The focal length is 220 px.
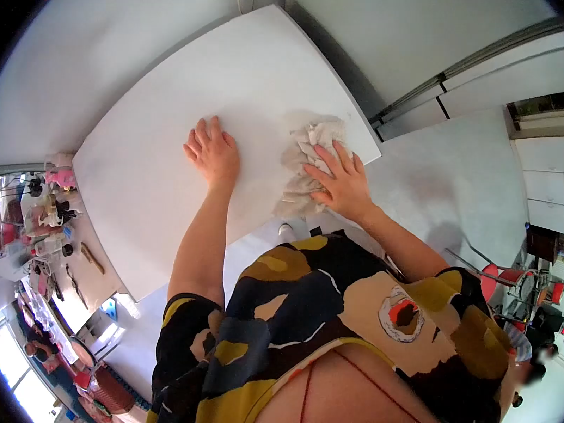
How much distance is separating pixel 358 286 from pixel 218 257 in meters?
0.212

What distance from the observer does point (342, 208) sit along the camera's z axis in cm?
41.7

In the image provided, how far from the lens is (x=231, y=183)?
0.417m

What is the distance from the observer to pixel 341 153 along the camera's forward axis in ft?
1.381

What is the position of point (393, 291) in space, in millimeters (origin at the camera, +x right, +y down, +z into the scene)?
(134, 96, 226)

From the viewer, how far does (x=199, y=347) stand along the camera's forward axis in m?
0.181

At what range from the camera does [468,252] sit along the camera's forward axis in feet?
4.424

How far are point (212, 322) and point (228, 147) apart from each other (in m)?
0.326

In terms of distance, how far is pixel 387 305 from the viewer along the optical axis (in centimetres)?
20.4

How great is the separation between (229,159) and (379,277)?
34.1 cm

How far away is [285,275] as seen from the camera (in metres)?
0.325

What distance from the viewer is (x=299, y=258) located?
0.362 metres

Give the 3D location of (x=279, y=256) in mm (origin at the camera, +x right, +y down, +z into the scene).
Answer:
(-4, 77, 370)

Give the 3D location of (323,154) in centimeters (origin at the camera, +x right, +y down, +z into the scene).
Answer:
(8.3, -11.5, 42.3)

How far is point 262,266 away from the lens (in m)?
0.345
